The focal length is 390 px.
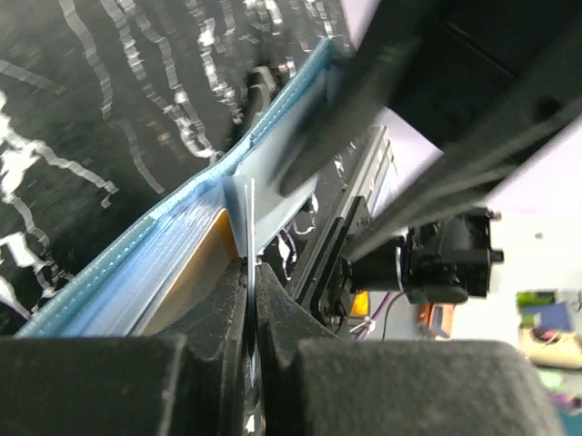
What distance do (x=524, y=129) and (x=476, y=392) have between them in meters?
0.125

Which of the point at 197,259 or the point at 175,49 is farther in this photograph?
the point at 175,49

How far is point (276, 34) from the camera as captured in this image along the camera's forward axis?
1.164 feet

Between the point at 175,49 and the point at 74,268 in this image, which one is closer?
the point at 74,268

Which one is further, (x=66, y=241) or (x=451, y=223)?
(x=451, y=223)

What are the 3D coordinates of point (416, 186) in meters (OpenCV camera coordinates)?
(0.044, -0.011, 0.145)

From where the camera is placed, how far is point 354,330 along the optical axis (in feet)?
1.558

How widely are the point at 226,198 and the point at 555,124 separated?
111 mm

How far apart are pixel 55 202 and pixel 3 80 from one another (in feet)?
0.169

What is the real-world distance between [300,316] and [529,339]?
9.804 ft

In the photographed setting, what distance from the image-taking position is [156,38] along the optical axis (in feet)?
0.726

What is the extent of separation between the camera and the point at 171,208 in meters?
0.127

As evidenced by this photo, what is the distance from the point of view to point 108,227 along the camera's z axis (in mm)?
183

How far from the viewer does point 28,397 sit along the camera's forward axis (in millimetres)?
29

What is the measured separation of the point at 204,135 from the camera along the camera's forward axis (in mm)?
254

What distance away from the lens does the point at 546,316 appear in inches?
106.39

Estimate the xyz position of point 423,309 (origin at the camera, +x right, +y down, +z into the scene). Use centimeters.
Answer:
(25.2, 17.6, 77.6)
